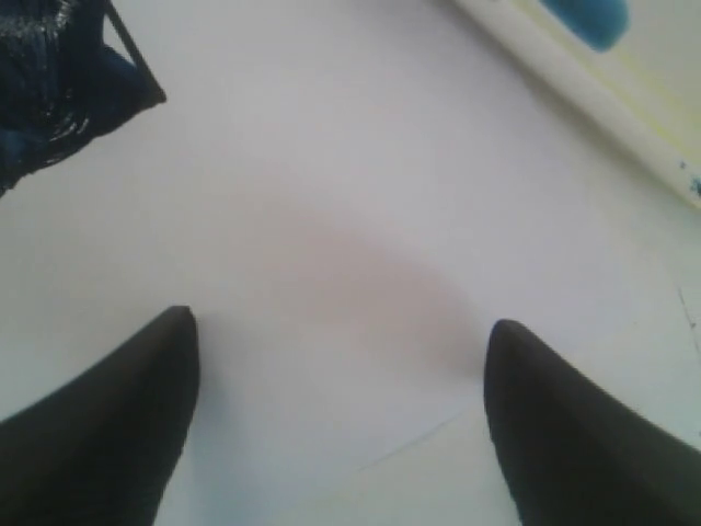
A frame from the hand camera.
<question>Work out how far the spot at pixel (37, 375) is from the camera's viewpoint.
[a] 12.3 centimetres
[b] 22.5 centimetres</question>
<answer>[a]</answer>
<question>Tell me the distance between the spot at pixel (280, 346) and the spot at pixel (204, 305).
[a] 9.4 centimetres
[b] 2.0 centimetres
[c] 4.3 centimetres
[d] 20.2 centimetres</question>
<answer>[b]</answer>
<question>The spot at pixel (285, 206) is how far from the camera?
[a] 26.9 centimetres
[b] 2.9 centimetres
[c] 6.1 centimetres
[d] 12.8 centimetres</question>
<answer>[d]</answer>
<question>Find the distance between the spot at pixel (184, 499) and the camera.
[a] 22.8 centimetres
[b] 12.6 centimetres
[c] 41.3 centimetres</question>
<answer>[b]</answer>
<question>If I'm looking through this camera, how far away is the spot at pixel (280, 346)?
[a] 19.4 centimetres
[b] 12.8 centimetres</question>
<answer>[b]</answer>
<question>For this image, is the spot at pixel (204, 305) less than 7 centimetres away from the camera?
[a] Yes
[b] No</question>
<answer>[b]</answer>
